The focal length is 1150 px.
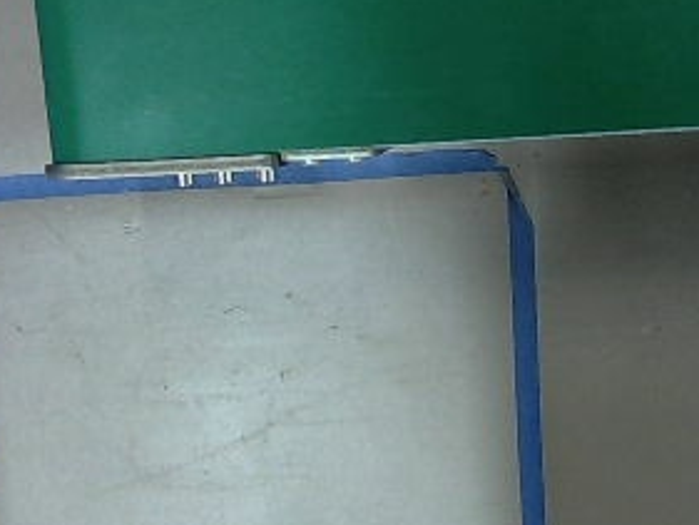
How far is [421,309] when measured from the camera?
1.543 feet

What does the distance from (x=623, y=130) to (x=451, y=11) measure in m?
0.070

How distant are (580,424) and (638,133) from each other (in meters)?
0.142

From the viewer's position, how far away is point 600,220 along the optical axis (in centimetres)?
45.9

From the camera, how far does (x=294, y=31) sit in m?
0.388

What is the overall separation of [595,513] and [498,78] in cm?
19.8

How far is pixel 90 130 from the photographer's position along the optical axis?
39.9 cm

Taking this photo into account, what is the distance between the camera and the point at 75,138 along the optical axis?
1.310 feet

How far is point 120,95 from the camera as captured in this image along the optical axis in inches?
15.59

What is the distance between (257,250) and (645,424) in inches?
6.89

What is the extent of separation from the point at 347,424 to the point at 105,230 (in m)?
0.126

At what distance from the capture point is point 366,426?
0.479 metres

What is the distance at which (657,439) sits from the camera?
46.9 centimetres

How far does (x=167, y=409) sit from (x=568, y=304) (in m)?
0.171

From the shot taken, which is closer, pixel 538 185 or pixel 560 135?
pixel 560 135

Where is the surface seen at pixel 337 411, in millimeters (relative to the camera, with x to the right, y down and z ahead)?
(-5, 62, 479)

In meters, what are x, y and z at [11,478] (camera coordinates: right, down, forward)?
(-0.141, 0.091, 0.495)

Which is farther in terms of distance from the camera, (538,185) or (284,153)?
(538,185)

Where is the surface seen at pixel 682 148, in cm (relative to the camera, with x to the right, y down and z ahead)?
(13.3, -4.6, 45.3)

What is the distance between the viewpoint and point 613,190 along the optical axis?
1.499 ft
